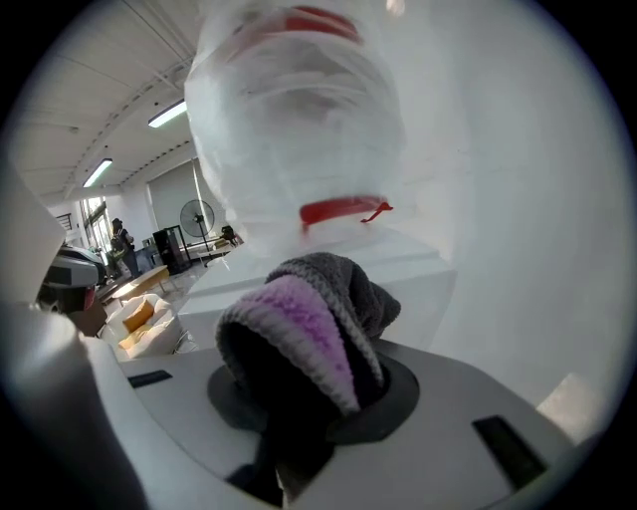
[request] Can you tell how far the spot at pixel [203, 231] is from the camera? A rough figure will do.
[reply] 286 cm
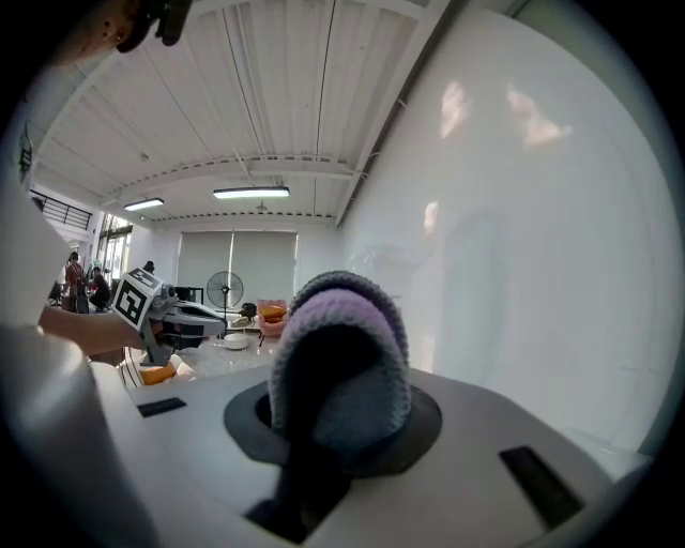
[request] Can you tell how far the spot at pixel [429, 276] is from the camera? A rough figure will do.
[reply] 86 cm
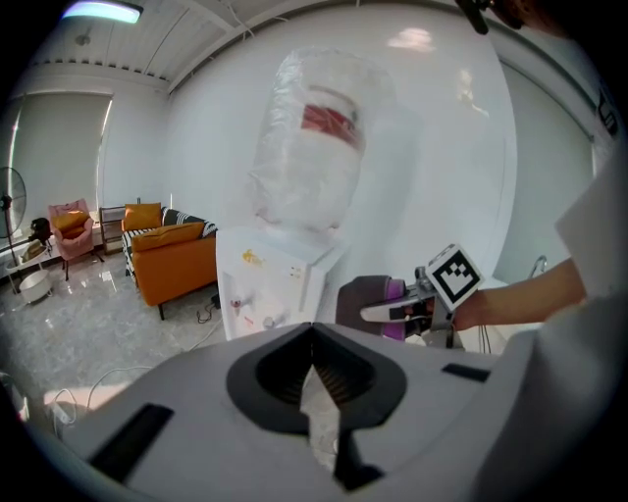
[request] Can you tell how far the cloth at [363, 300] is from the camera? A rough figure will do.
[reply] 25 cm
